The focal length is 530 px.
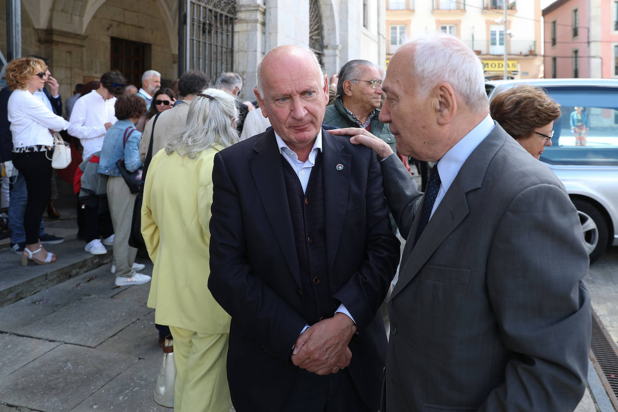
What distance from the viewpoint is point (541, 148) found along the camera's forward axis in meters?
2.53

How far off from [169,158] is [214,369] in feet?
3.72

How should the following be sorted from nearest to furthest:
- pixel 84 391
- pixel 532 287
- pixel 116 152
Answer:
1. pixel 532 287
2. pixel 84 391
3. pixel 116 152

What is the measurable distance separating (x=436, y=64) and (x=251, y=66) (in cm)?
911

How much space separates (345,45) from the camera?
15484 millimetres

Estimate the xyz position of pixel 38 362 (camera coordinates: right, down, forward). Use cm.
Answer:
(-185, 107, 365)

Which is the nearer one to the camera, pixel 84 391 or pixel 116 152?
pixel 84 391

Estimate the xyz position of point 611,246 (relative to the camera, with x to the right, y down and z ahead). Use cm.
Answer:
(387, 52, 683)

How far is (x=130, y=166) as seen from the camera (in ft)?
16.8

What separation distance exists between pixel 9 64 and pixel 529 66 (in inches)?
2064

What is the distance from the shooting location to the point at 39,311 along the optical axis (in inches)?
180

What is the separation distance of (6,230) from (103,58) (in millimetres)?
7744

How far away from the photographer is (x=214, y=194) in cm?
207

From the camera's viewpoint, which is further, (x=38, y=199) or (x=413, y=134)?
(x=38, y=199)

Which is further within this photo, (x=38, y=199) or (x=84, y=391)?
(x=38, y=199)

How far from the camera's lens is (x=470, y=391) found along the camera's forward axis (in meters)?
1.41

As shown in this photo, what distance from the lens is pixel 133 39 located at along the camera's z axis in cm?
1409

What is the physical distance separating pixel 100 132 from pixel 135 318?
2.75 metres

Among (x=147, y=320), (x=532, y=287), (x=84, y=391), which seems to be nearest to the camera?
(x=532, y=287)

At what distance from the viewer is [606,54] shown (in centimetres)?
4053

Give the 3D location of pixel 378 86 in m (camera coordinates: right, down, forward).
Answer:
(0.47, -0.82, 3.65)

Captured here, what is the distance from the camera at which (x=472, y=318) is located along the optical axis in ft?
4.51

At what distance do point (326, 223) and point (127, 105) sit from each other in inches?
153
